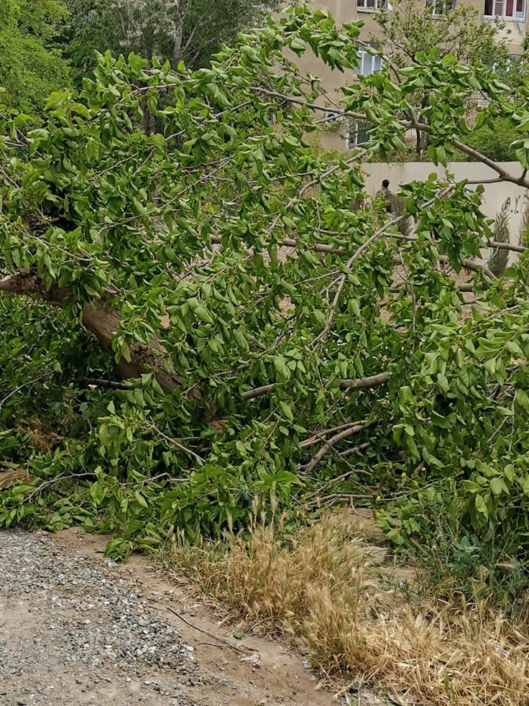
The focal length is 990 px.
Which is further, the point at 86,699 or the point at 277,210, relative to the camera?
the point at 277,210

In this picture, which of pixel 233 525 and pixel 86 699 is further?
pixel 233 525

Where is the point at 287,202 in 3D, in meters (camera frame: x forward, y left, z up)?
(5.27, -0.12, 0.80)

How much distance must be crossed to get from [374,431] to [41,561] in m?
2.39

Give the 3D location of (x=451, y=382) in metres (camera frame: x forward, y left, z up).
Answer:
(4.20, -0.76, -0.11)

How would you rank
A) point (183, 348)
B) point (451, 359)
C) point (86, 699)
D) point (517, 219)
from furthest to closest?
point (517, 219), point (183, 348), point (451, 359), point (86, 699)

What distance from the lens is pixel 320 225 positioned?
18.4ft

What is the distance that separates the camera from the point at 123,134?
5223 mm

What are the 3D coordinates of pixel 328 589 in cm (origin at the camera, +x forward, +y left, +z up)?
(403, -24, -91)

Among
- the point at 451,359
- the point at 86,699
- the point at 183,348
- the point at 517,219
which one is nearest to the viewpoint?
the point at 86,699

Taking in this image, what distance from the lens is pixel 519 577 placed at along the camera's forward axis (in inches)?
173

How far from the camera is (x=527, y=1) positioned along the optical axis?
28638 millimetres

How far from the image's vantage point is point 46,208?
5.56 meters

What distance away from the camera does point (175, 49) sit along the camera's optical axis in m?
21.8

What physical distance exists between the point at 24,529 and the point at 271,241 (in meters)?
1.91

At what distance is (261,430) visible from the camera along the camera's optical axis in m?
5.08

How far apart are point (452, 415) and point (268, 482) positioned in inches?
34.1

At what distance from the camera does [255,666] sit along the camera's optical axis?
12.6 feet

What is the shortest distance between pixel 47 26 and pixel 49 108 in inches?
495

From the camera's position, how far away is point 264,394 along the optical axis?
581 cm

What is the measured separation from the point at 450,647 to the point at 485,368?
1.06 m

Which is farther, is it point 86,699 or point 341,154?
point 341,154

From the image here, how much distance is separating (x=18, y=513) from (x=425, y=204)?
2.68 metres
